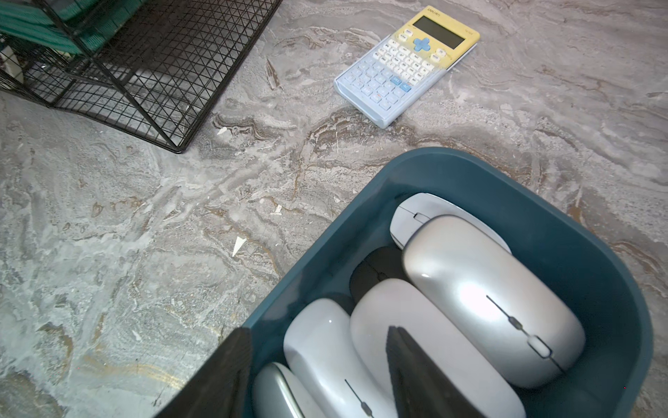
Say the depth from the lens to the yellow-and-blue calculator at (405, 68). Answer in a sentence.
The yellow-and-blue calculator at (405, 68) sits about 0.260 metres away.
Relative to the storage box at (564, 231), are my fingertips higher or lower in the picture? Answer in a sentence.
The fingertips are lower in the picture.
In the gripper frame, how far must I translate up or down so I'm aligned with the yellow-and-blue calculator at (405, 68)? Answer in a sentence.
That's 0.100 metres up, gripper frame.
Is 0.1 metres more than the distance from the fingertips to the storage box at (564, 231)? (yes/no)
no
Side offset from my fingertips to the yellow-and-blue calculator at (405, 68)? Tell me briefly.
Best guess: 0.093 metres right.
